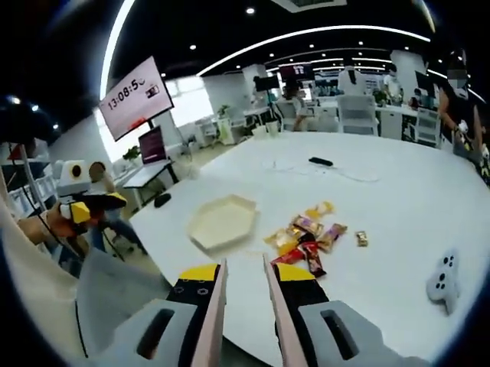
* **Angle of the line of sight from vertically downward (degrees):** 62°
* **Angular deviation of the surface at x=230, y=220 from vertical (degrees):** 89°
